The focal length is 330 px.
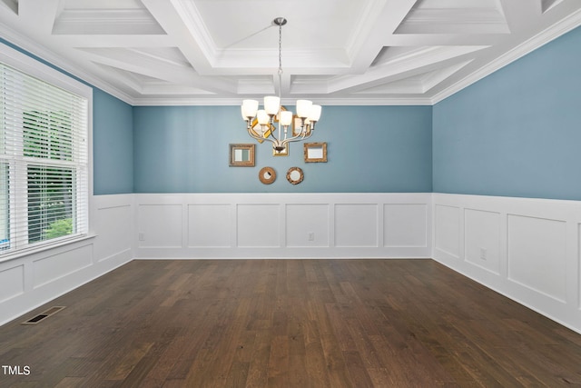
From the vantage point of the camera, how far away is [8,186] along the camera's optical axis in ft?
9.44

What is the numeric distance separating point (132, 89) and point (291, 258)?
3.36m

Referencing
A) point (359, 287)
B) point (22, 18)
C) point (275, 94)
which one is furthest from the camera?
point (275, 94)

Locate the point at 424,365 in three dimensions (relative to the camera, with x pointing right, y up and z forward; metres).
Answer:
(0.87, -1.11, 2.12)

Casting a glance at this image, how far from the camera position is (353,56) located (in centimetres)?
356

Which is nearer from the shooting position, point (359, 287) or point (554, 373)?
point (554, 373)

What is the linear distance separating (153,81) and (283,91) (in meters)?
1.86

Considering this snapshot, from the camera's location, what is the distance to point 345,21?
308cm

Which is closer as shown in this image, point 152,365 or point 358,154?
point 152,365

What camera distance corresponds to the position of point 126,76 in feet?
14.3

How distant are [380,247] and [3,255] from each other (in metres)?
4.53

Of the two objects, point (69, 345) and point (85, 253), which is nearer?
point (69, 345)

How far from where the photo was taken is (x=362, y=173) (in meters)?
5.17

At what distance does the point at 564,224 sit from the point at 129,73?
16.6 feet

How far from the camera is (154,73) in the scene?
12.7 feet

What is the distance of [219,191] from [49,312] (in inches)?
105

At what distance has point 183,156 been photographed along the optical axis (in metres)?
5.16

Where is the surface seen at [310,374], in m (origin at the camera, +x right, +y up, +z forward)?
(0.13, -1.12, 2.03)

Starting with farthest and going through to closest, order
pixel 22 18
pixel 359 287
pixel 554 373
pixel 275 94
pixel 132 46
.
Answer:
pixel 275 94, pixel 359 287, pixel 132 46, pixel 22 18, pixel 554 373

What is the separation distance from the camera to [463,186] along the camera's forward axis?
14.1ft

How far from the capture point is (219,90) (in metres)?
4.56

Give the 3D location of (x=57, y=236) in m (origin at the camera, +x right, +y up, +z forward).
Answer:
(-2.51, -0.46, 3.52)

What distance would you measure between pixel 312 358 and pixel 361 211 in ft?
10.5
